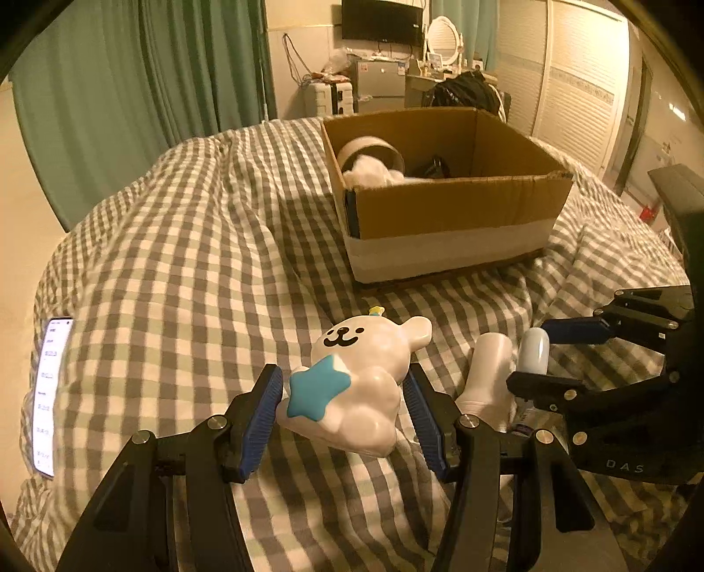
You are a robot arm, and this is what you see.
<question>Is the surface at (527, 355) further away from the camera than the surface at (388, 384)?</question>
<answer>yes</answer>
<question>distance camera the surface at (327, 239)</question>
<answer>about 10.9 in</answer>
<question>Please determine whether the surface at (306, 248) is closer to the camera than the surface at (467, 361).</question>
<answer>no</answer>
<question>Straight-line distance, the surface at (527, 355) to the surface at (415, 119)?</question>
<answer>about 11.1 in</answer>
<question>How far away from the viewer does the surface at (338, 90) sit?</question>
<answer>about 53.1 in</answer>
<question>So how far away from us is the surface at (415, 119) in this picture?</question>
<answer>about 10.4 in</answer>
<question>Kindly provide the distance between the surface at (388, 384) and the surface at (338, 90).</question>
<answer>about 73.2 in</answer>
